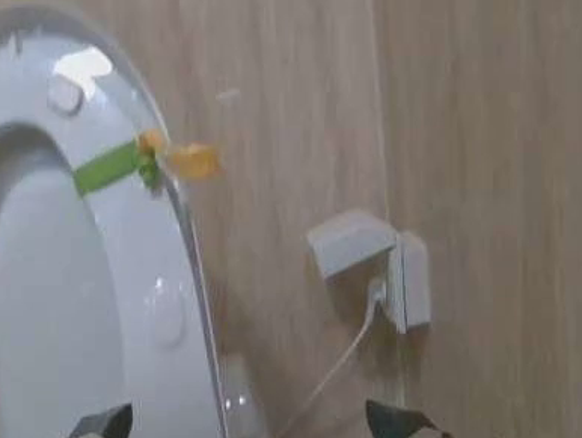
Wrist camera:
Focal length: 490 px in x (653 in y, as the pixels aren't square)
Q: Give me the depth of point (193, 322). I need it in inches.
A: 18.2in
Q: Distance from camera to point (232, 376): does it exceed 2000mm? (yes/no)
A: no
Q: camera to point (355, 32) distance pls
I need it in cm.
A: 82.7cm
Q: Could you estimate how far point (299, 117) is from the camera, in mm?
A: 825mm
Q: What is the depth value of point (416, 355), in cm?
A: 79.8cm
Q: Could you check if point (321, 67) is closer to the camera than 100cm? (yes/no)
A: yes
